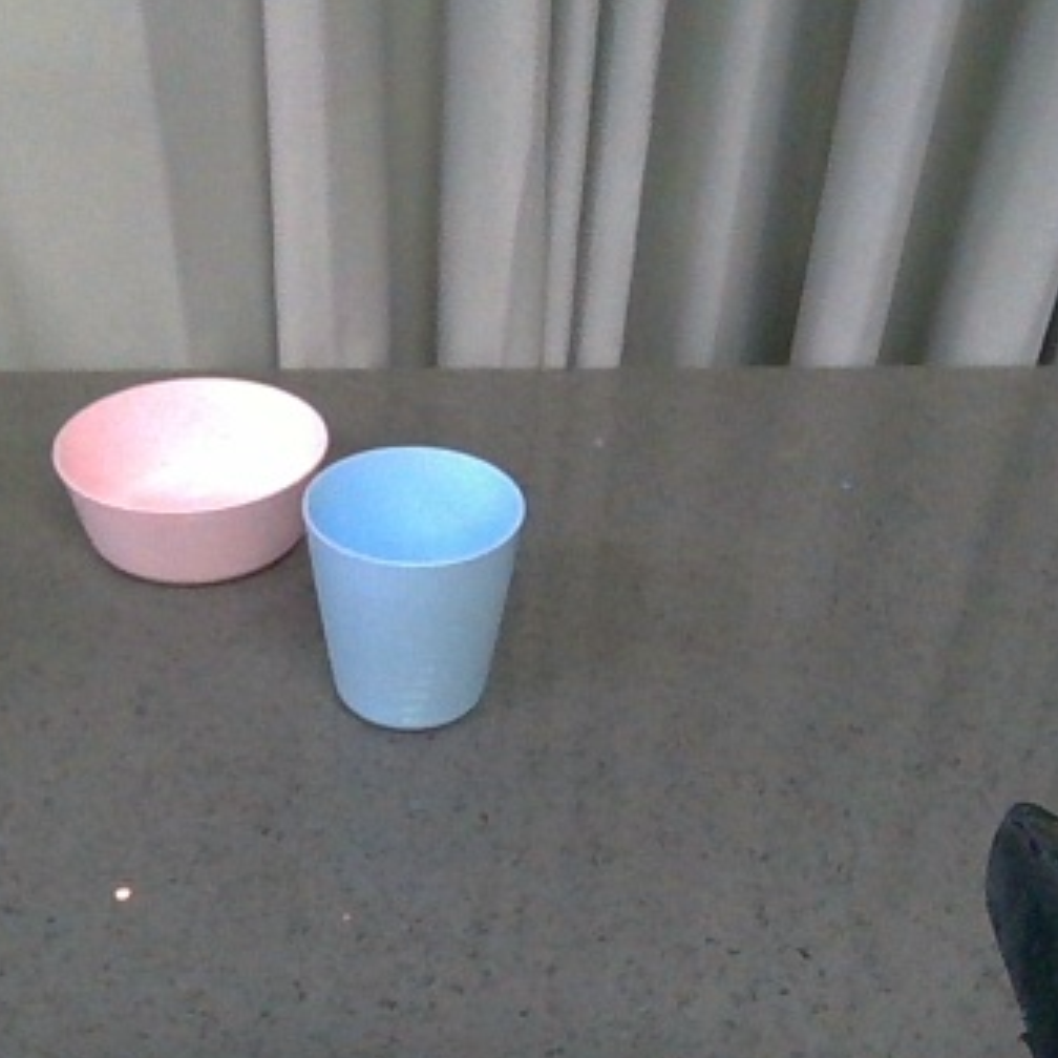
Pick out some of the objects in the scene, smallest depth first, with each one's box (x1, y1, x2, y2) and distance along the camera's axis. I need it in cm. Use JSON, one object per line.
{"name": "light blue cup", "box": [302, 447, 526, 731], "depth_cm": 48.7}
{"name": "pink bowl", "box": [54, 378, 327, 583], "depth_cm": 60.6}

